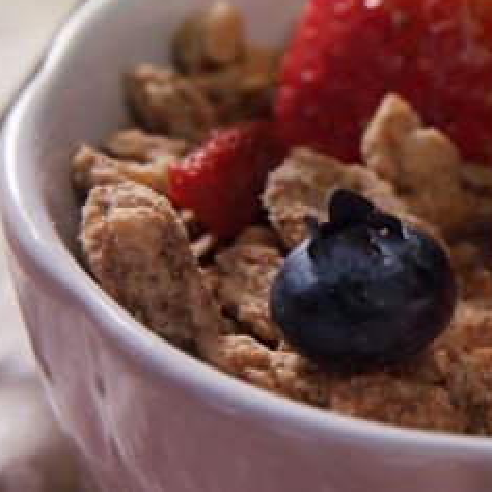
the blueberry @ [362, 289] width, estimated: 0.016m.
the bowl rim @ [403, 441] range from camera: 0.235m.
